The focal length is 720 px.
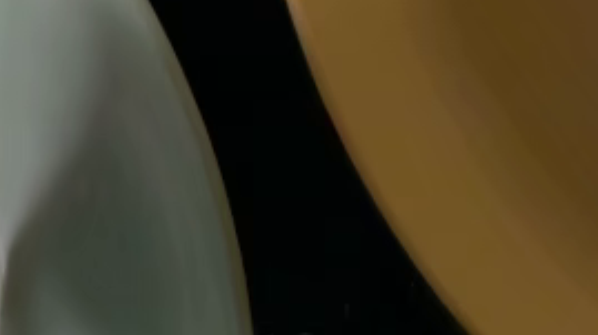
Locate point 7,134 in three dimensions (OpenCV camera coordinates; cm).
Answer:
(-4.0, -0.4, 9.4)

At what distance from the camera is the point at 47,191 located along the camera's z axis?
0.09m

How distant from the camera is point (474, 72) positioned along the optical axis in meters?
0.08

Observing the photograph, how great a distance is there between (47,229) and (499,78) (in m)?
0.06

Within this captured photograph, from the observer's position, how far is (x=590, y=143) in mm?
78

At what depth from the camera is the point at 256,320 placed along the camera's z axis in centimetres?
9.7

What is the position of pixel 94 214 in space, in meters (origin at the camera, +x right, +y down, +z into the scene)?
(-0.027, 0.006, 0.094)

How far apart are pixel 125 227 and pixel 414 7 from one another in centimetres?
4.6

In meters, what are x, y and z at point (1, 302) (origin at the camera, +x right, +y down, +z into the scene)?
(-0.042, 0.019, 0.098)

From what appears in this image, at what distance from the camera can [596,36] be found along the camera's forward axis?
77mm

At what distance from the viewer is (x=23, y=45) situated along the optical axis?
0.09m

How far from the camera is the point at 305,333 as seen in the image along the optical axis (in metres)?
0.10

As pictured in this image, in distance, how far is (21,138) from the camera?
9.3 cm

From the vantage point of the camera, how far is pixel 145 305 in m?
0.10
